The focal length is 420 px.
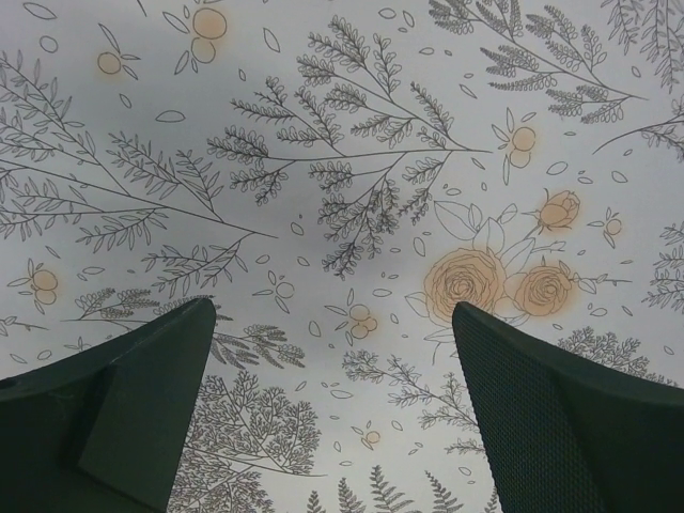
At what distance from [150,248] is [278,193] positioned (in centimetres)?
6.2

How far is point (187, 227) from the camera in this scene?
18.2 centimetres

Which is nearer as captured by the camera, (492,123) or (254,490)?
(492,123)

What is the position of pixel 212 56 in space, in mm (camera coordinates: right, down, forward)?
(-48, -81, 164)

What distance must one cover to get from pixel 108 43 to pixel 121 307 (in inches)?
4.33

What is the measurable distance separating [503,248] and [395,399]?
9.2 cm

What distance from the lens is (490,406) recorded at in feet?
0.371

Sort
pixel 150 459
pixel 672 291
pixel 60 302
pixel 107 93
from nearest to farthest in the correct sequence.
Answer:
pixel 150 459
pixel 107 93
pixel 60 302
pixel 672 291

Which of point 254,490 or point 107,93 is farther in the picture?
point 254,490

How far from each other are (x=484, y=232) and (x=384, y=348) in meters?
0.073

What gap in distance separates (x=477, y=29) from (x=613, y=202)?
4.02 inches

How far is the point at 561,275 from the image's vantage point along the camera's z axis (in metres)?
0.202

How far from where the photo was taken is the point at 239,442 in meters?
0.215

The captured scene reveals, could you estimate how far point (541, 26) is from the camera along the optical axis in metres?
0.170

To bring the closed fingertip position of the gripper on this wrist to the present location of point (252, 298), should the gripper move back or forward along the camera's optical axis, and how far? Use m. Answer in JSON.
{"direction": "forward", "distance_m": 0.045}

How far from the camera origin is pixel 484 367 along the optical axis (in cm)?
11.8

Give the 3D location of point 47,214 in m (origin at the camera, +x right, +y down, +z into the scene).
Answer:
(-0.122, -0.020, 0.177)

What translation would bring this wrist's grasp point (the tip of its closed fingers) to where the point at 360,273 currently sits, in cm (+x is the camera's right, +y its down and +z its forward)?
(1.4, -1.2, 4.5)

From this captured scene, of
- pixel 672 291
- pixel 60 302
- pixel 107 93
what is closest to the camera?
pixel 107 93

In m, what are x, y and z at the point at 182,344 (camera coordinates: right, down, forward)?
(-0.044, 0.025, 0.122)

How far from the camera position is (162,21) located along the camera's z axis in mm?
160

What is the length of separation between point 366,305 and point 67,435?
0.467 ft

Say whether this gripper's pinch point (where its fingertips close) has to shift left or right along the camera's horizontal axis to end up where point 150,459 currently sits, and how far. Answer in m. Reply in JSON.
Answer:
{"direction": "left", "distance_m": 0.043}

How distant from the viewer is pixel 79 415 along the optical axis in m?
0.074

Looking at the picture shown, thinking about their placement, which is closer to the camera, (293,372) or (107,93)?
(107,93)

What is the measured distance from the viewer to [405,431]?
0.221m

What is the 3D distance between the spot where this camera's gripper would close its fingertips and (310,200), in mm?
56
